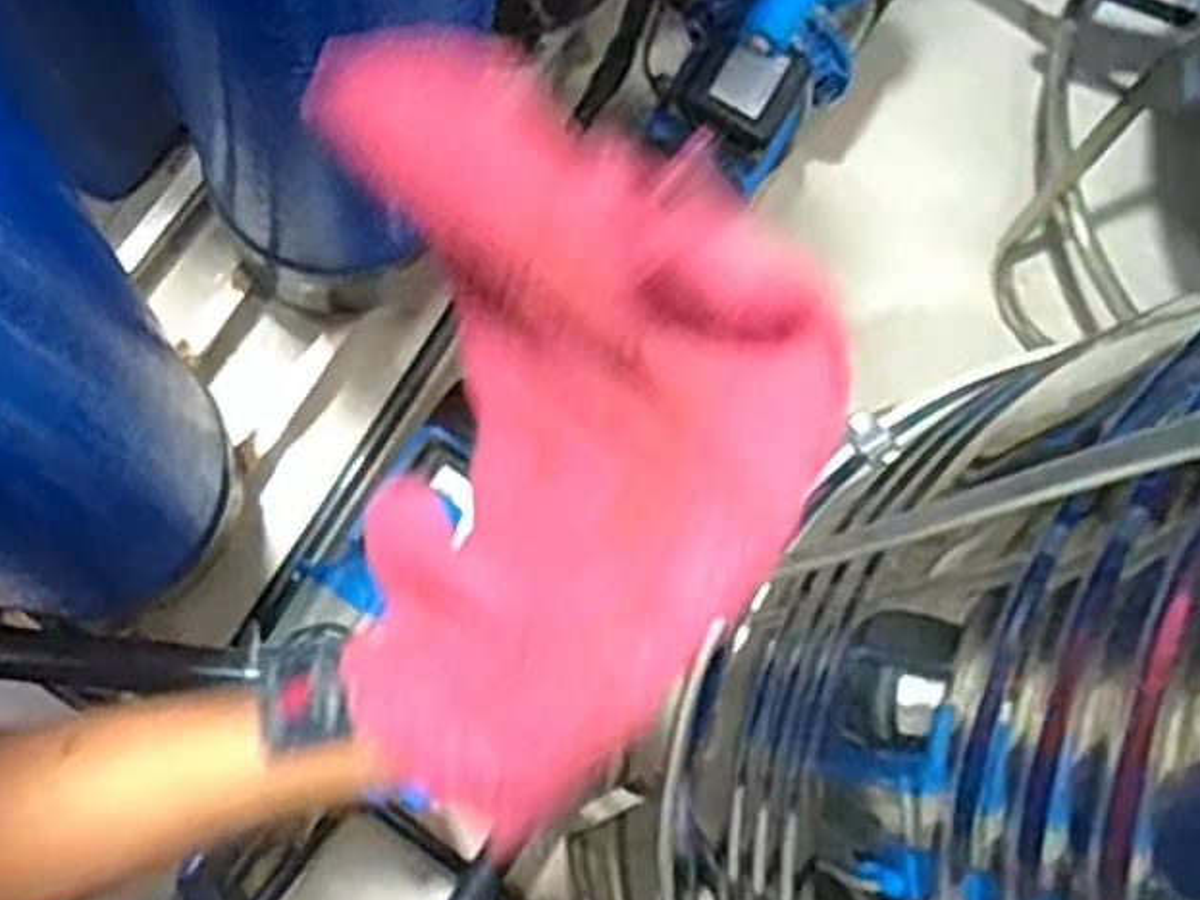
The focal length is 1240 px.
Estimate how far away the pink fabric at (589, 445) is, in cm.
42.1
